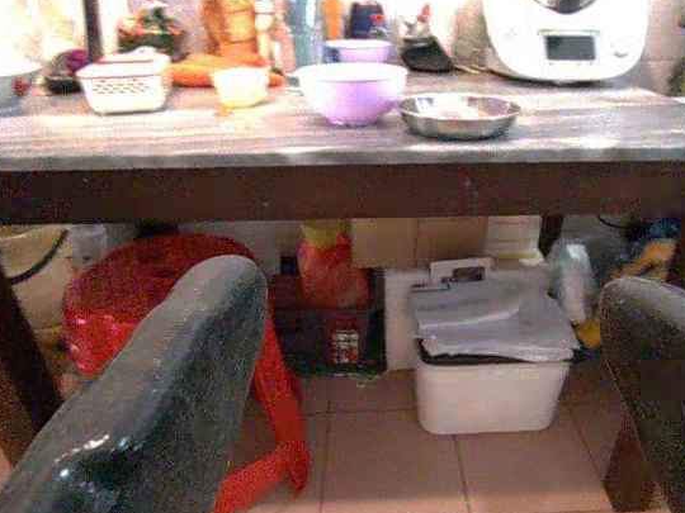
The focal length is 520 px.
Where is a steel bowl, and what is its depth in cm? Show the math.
Pixel: (491, 122)
Edges: (402, 117), (515, 117)
Apparent span = 515 − 402 = 113 px
True span ≈ 12.8 cm
Distance = focal length × true span / apparent span = 520 × 12.8 / 113 = 58.9 cm
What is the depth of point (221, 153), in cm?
55.2
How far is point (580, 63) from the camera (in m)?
0.904
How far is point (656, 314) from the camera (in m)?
0.083
